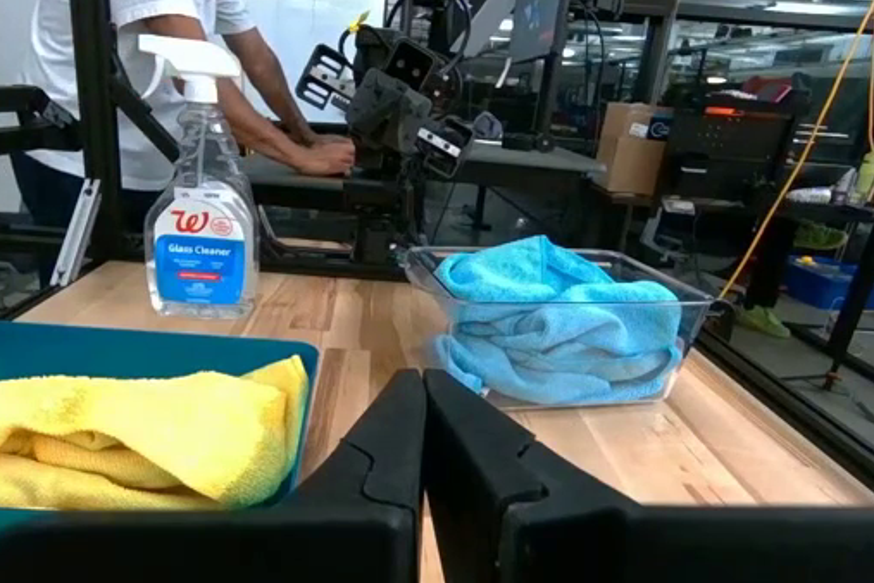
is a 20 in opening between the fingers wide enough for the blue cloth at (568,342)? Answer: Yes
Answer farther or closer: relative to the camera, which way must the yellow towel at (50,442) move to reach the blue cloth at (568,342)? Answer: Farther
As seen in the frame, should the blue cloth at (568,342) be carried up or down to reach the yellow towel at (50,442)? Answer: Down
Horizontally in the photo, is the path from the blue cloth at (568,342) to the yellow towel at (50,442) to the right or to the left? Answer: Left
